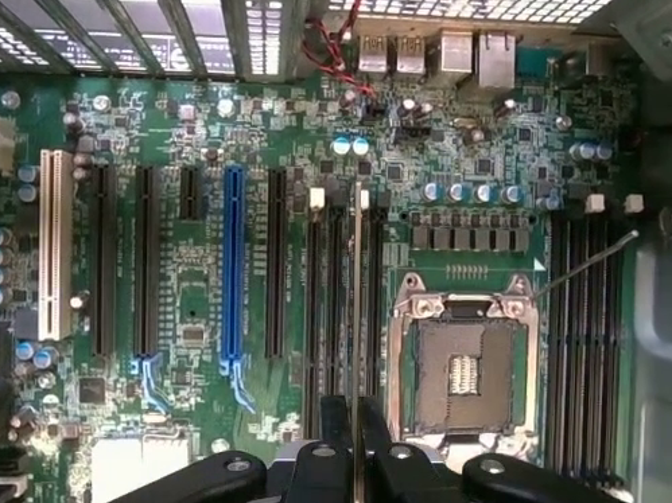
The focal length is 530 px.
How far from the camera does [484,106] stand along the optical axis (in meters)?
0.27

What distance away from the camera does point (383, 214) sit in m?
0.25

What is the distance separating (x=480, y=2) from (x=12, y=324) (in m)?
0.25

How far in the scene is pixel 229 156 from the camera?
0.837 feet

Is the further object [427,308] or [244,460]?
[427,308]

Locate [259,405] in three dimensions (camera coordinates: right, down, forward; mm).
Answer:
(-38, 76, 259)

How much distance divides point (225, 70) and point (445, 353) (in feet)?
0.57

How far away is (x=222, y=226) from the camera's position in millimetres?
247

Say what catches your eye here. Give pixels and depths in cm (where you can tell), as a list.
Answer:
- empty processor socket (466, 367): 27.0 cm
- ram (354, 312)

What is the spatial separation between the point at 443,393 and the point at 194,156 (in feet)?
0.56

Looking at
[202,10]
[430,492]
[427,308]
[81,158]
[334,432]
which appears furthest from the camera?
[427,308]

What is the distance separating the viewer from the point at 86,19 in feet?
0.61

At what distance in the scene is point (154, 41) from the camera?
20.9 centimetres

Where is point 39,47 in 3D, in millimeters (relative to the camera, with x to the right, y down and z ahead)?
(-122, -84, 211)

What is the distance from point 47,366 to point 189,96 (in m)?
0.14

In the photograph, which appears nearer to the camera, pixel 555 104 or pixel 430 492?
pixel 430 492

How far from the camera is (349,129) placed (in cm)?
26.2

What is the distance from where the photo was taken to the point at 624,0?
0.21 m
